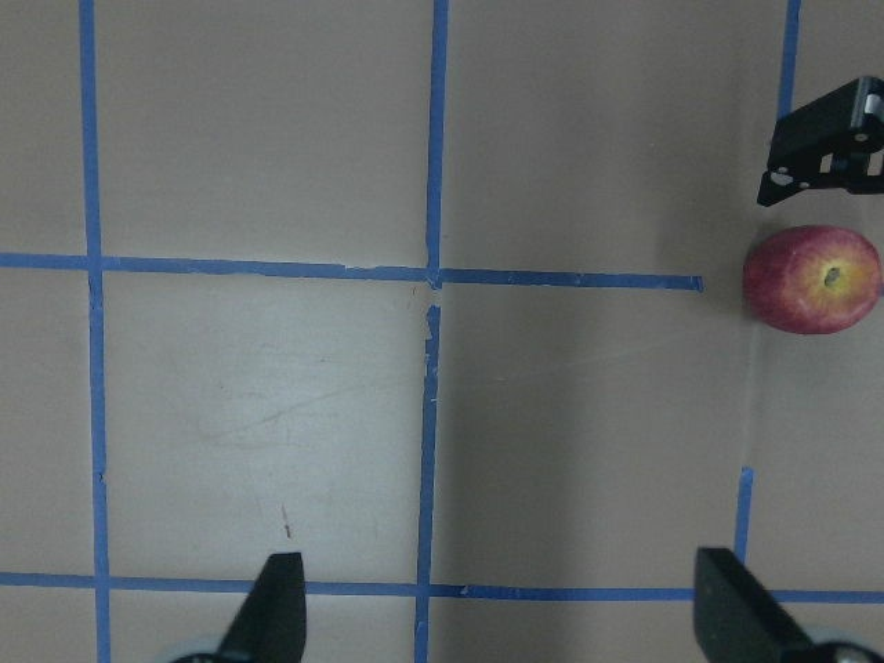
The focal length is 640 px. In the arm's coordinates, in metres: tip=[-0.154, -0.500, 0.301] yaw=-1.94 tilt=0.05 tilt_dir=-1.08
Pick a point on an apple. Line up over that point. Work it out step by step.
Apple: pixel (811, 279)
Spot straight below the gripper: (452, 380)
Gap right in the picture ~ 0.224 m
Gap up in the picture ~ 0.069 m
Picture right, in the arm's axes = (cos(yaw), sin(yaw)) = (cos(-1.94), sin(-1.94)) = (-0.361, -0.933)
Picture up, in the arm's axes = (-sin(yaw), cos(yaw)) = (0.933, -0.361)
Move = gap right * picture right + gap up * picture up = 0.224 * (-0.361, -0.933) + 0.069 * (0.933, -0.361) = (-0.016, -0.234) m
Target = tip + move = (-0.154, -0.500) + (-0.016, -0.234) = (-0.170, -0.734) m
Length of the move = sqrt((-0.016)**2 + (-0.234)**2) = 0.235 m
Already lined up (within 0.02 m)? 0.235 >= 0.02, so no
